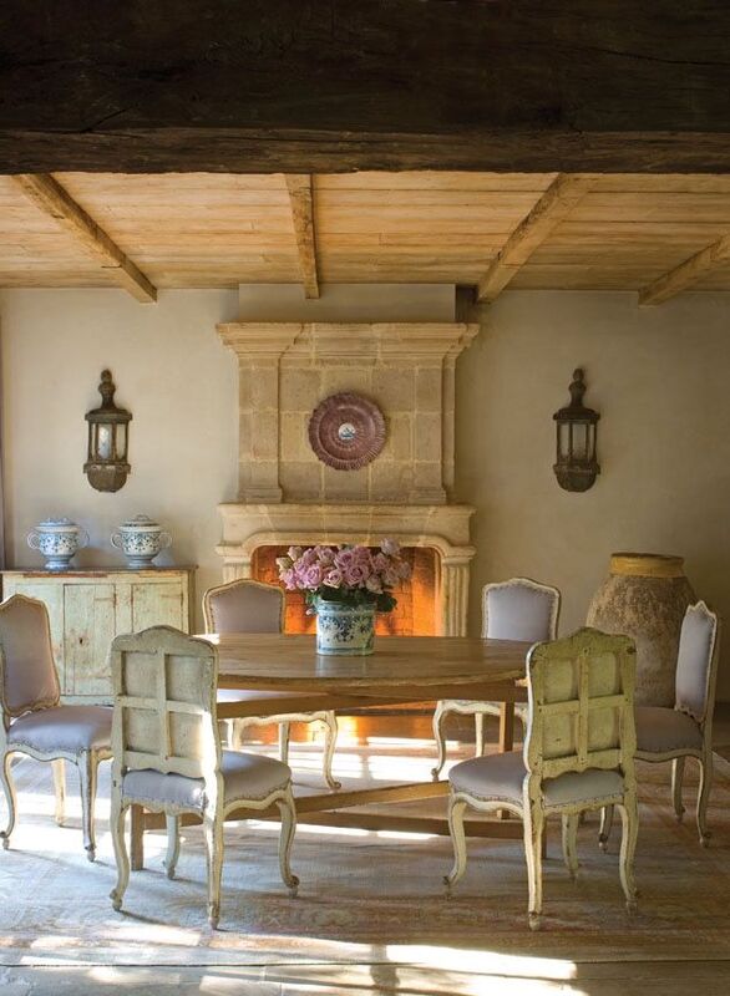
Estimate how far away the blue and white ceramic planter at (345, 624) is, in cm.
475.8
